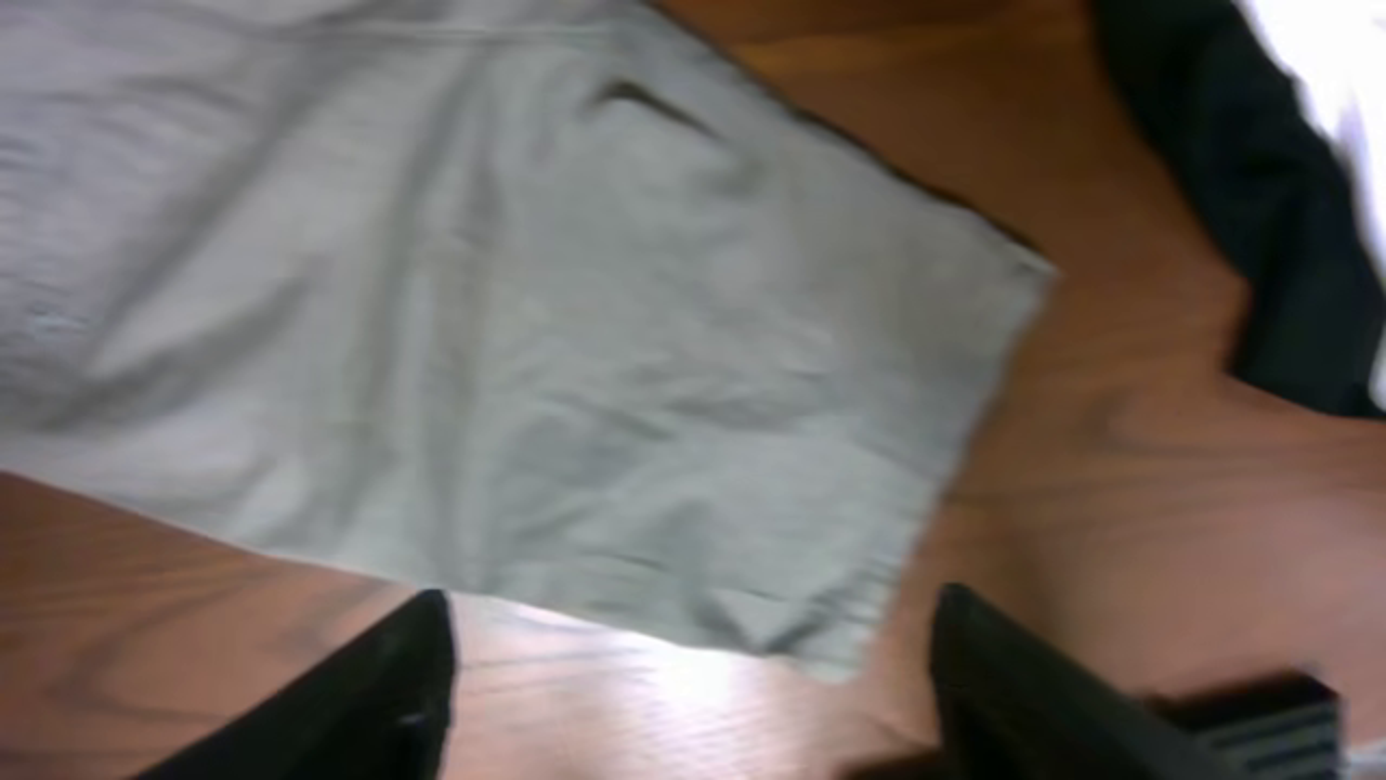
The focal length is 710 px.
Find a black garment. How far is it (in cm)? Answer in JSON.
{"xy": [1205, 89], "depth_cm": 33.5}
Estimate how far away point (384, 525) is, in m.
0.341
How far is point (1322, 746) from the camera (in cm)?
41.5
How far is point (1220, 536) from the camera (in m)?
0.396
